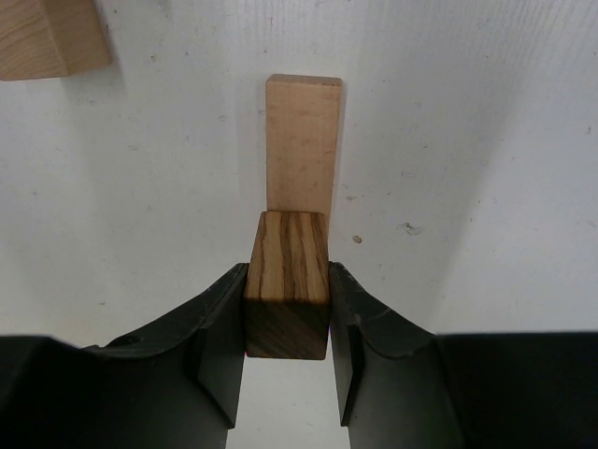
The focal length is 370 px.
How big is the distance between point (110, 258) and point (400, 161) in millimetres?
175

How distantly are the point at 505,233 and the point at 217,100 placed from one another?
15.3 centimetres

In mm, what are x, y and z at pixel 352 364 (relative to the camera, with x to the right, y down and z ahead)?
(10, 27, 73)

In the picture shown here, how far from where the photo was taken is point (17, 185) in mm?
197

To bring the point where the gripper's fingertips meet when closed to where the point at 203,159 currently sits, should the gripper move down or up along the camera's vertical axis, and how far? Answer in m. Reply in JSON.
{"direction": "up", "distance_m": 0.050}

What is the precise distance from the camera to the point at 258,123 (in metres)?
0.165

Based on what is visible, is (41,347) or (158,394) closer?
(41,347)

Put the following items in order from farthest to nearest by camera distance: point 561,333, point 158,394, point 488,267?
point 488,267 → point 158,394 → point 561,333

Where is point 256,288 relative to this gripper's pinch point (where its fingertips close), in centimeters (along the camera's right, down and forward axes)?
(-0.9, 0.4, -2.6)

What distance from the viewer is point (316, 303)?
0.120m

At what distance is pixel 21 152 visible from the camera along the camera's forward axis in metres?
0.185

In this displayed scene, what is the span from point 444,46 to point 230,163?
0.104m

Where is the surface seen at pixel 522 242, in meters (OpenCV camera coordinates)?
(0.111, 0.007, 0.183)

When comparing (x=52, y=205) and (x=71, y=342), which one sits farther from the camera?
(x=71, y=342)

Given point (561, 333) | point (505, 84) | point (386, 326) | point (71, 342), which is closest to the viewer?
point (561, 333)

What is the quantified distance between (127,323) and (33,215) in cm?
9.0

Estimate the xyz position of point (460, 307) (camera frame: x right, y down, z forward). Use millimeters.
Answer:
(91, 45, 210)

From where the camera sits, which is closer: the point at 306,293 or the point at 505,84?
the point at 306,293

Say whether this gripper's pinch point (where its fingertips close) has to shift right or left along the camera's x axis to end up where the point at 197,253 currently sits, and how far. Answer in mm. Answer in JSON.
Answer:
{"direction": "left", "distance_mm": 54}

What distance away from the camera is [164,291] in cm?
22.8

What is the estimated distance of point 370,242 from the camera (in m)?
0.192

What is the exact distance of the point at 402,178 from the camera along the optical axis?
6.75 inches

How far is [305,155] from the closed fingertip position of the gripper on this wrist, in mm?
49

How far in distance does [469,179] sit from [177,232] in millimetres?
152

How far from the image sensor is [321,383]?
26.1 cm

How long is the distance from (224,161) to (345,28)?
0.079 meters

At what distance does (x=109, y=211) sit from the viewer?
0.200 meters
